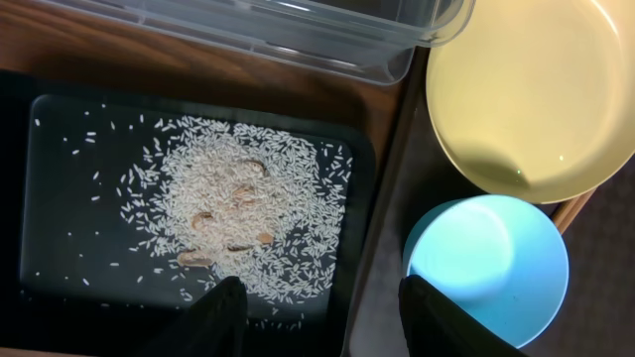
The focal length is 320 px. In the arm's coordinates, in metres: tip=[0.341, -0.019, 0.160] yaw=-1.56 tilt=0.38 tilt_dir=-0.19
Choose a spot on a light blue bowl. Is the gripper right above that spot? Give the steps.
Light blue bowl: at (486, 249)
Going straight down, the gripper lands at: (302, 204)
Offset right in the picture ≈ 0.156 m
Offset up in the picture ≈ -0.038 m
Picture right, in the arm's axes = (cos(yaw), sin(yaw)) = (cos(-1.56), sin(-1.56)) = (0.011, -1.000)
Picture up, in the arm's axes = (-sin(yaw), cos(yaw)) = (1.000, 0.011)
Move = offset right × picture right + offset up × picture up = 0.156 × (0.011, -1.000) + (-0.038) × (1.000, 0.011) = (-0.036, -0.156) m
Target = tip + move = (0.341, -0.019) + (-0.036, -0.156) = (0.305, -0.175) m
Length of the move = √((-0.036)² + (-0.156)²) = 0.160 m
Lined up (within 0.02 m)? 0.160 ≥ 0.02, so no
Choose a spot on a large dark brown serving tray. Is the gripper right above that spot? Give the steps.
Large dark brown serving tray: at (56, 318)
Going straight down, the gripper lands at: (302, 204)
Offset right in the picture ≈ -0.196 m
Offset up in the picture ≈ -0.093 m
Picture right, in the arm's axes = (cos(yaw), sin(yaw)) = (cos(-1.56), sin(-1.56)) = (0.011, -1.000)
Picture up, in the arm's axes = (-sin(yaw), cos(yaw)) = (1.000, 0.011)
Move = offset right × picture right + offset up × picture up = -0.196 × (0.011, -1.000) + (-0.093) × (1.000, 0.011) = (-0.095, 0.195) m
Target = tip + move = (0.341, -0.019) + (-0.095, 0.195) = (0.246, 0.176) m
Length of the move = √((-0.095)² + 0.195²) = 0.217 m
Lined up (within 0.02 m)? 0.217 ≥ 0.02, so no
